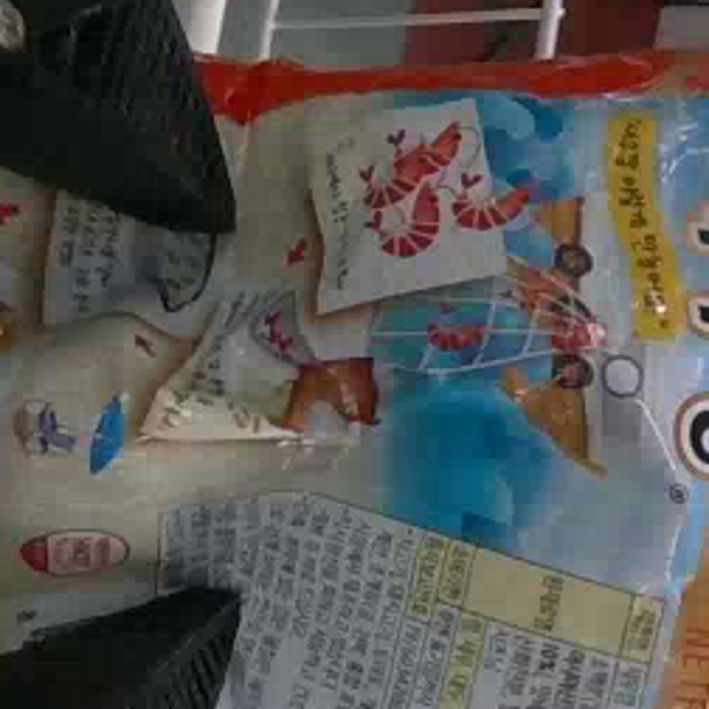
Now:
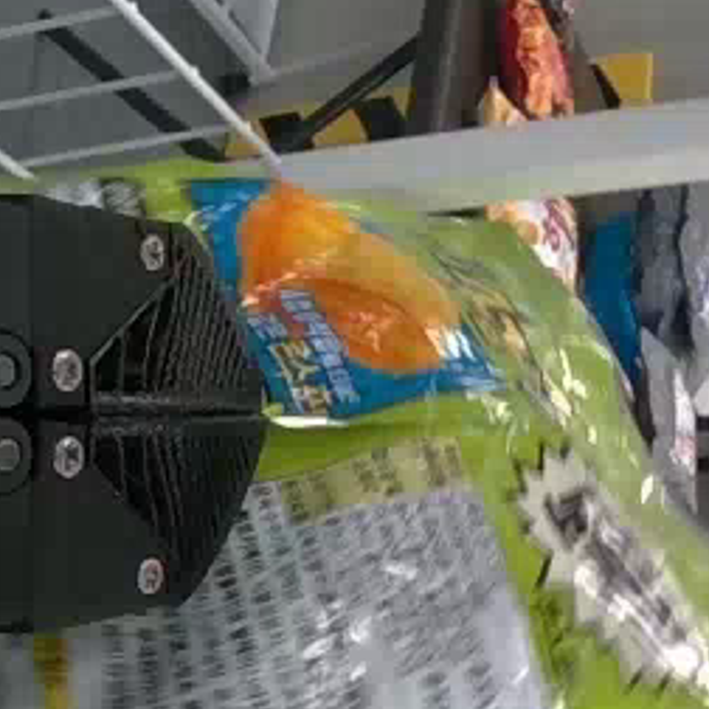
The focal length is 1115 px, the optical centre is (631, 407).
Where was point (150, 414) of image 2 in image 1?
moved
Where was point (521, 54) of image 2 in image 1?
out of view
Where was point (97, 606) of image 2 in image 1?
on the gripper
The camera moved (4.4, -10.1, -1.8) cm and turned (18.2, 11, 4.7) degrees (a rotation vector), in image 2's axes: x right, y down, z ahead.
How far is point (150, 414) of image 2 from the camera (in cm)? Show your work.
In image 1: it moved, so can't triangulate
Depth ≈ 13.9 cm
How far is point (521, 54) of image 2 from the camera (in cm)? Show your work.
In image 1: out of view, so can't triangulate
Depth ≈ 130.0 cm
